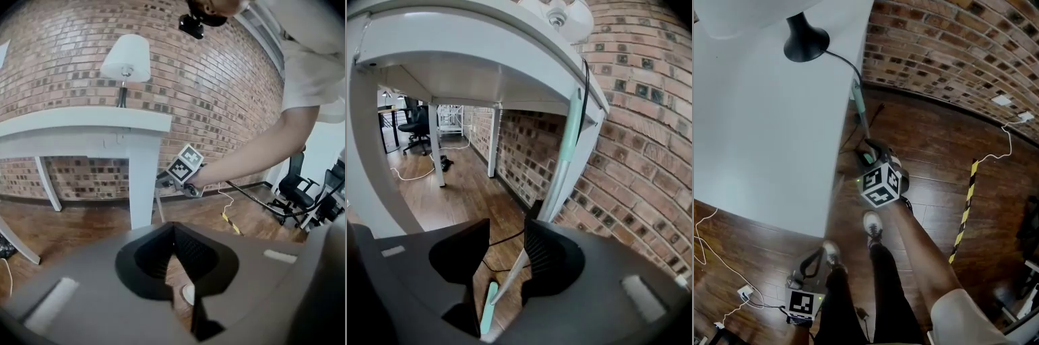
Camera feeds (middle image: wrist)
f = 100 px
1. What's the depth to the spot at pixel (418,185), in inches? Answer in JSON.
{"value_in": 27.1}
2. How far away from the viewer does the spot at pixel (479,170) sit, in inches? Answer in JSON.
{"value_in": 46.0}
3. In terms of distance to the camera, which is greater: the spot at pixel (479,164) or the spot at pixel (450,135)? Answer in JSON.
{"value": "spot at pixel (450,135)"}
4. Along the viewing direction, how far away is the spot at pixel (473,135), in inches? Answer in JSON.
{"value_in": 63.1}
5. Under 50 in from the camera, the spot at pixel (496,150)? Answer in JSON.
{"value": true}
